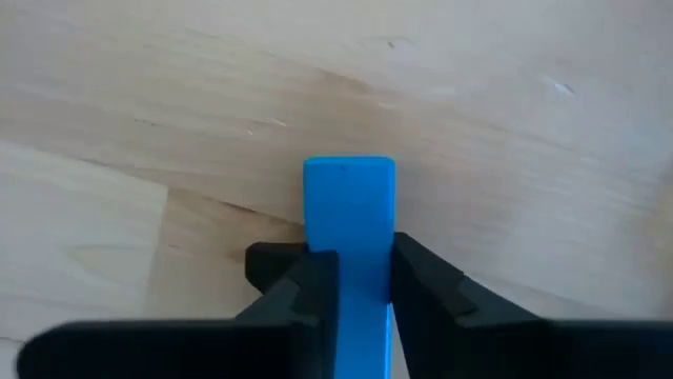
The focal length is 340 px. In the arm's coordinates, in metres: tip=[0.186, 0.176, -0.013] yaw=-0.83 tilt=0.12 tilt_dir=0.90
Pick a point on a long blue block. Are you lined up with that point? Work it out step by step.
Long blue block: pixel (349, 182)
Spot straight below the gripper: (368, 249)
Error right in the picture ≈ -0.007 m
Error up in the picture ≈ 0.025 m
Picture right, in the arm's axes = (cos(yaw), sin(yaw)) = (cos(-0.83), sin(-0.83)) = (0.675, -0.738)
Picture up, in the arm's axes = (-sin(yaw), cos(yaw)) = (0.738, 0.675)
Move = error right · picture right + error up · picture up = -0.007 · (0.675, -0.738) + 0.025 · (0.738, 0.675) = (0.014, 0.022) m
New position = tip + move = (0.186, 0.176) + (0.014, 0.022) = (0.200, 0.198) m
Length of the move = √(0.014² + 0.022²) = 0.026 m
Lined up (within 0.02 m)? 0.026 ≥ 0.02, so no
